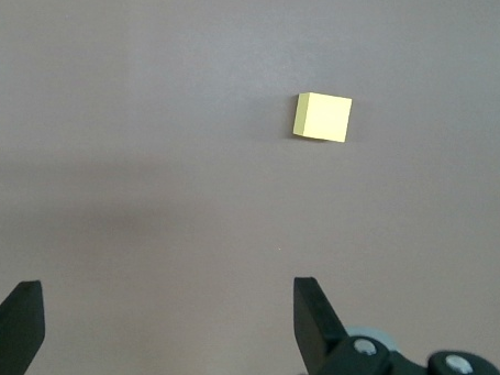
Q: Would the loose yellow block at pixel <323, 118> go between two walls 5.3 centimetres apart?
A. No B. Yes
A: A.
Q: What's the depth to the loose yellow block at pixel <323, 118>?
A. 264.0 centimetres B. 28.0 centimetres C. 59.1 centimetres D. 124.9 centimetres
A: C.
